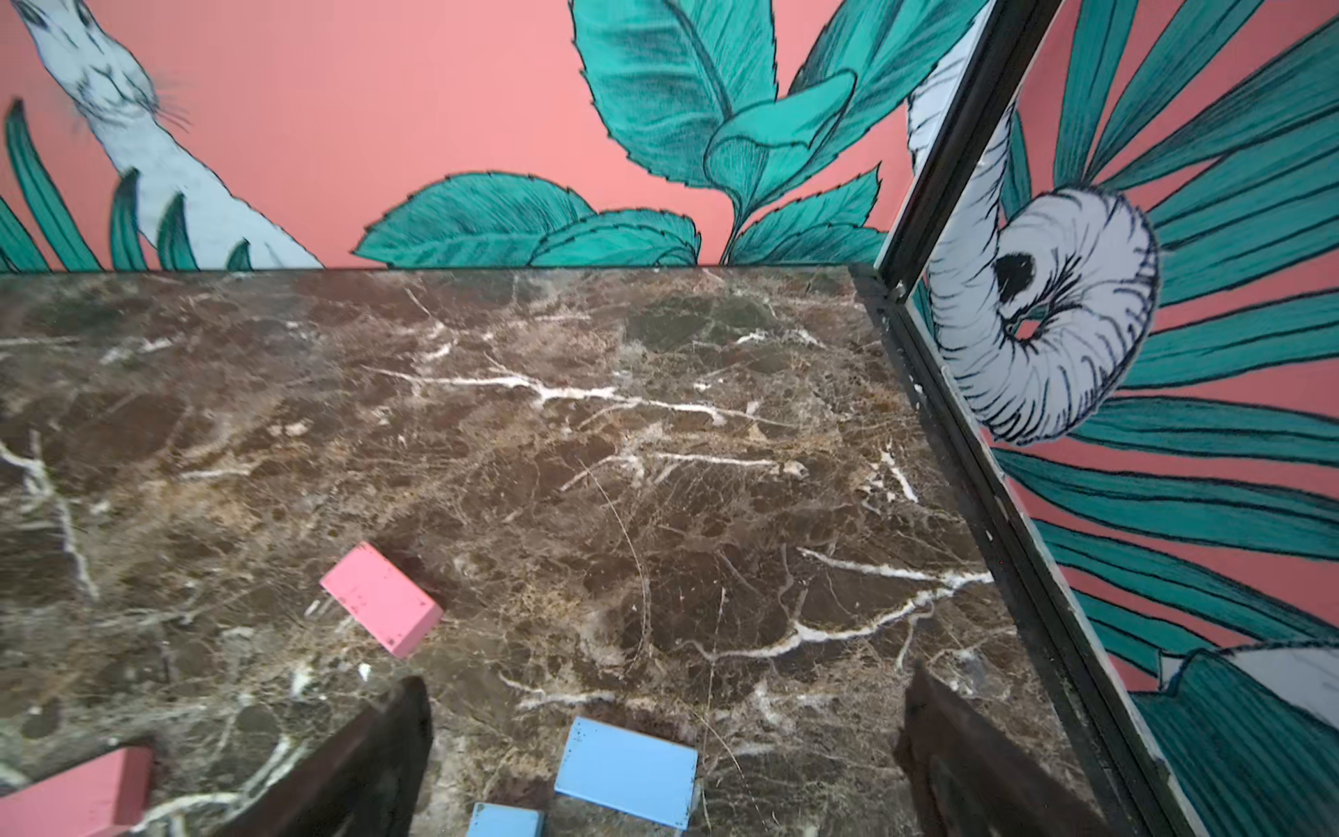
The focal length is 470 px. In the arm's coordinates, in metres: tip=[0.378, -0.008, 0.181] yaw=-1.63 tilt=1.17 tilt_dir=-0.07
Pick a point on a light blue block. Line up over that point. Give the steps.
Light blue block: pixel (625, 771)
Going straight down, the gripper lands at: (657, 784)
Error right in the picture ~ -0.015 m
Error up in the picture ~ 0.004 m
Picture right, in the arm's axes = (cos(yaw), sin(yaw)) = (cos(-1.63), sin(-1.63)) = (-0.059, -0.998)
Picture up, in the arm's axes = (-sin(yaw), cos(yaw)) = (0.998, -0.059)
Move = error right * picture right + error up * picture up = -0.015 * (-0.059, -0.998) + 0.004 * (0.998, -0.059) = (0.005, 0.015) m
New position = tip + move = (0.378, -0.008) + (0.005, 0.015) = (0.383, 0.007) m
Distance to move = sqrt(0.005**2 + 0.015**2) = 0.016 m
Lined up before moving (within 0.02 m)? 0.016 < 0.02, so yes
